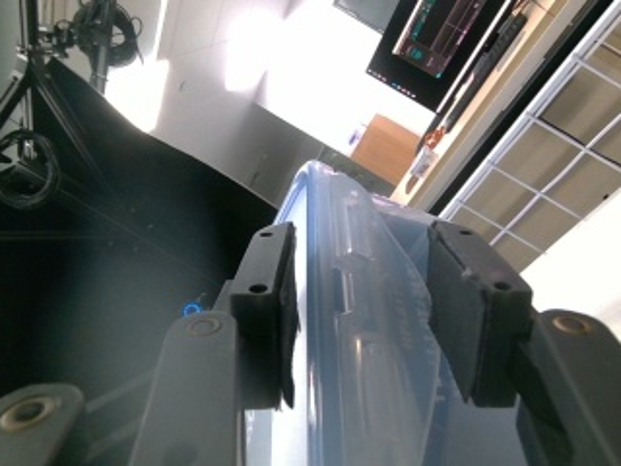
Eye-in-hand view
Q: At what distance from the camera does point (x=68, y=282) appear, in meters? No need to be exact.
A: about 1.44 meters
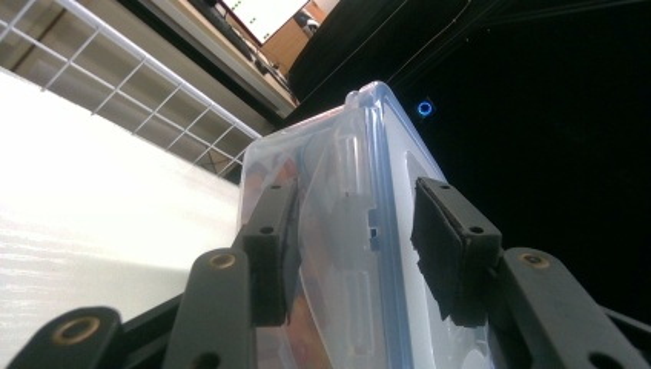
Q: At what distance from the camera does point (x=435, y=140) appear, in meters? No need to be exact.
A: about 1.50 meters
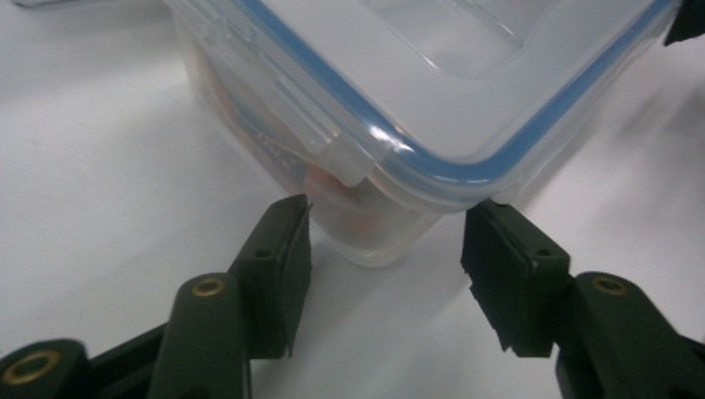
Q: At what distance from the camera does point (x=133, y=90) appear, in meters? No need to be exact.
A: about 0.14 meters
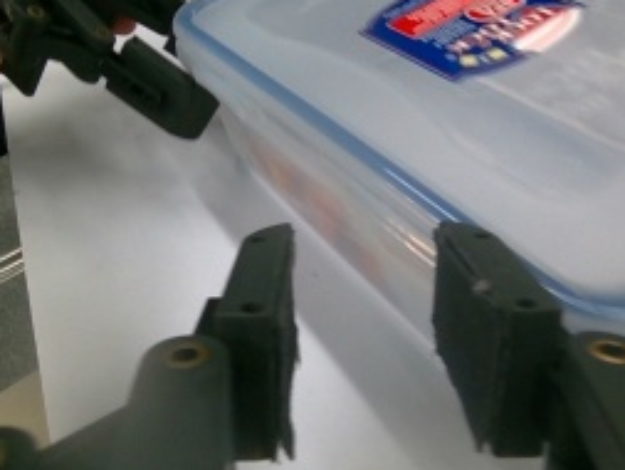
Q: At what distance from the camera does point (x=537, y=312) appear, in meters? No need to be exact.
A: about 0.07 meters
